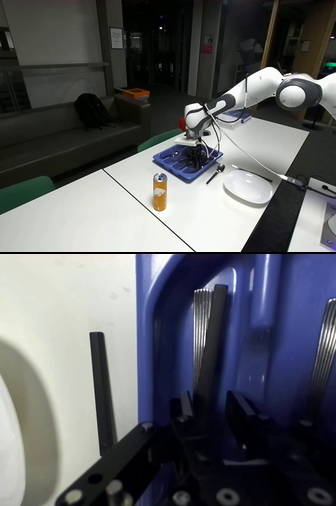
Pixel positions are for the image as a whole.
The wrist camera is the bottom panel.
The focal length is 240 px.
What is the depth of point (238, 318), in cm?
16.4
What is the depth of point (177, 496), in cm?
7.7
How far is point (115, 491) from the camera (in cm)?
8.2
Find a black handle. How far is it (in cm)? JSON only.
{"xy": [216, 320], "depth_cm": 16.4}
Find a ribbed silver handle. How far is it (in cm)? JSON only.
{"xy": [202, 317], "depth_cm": 17.0}
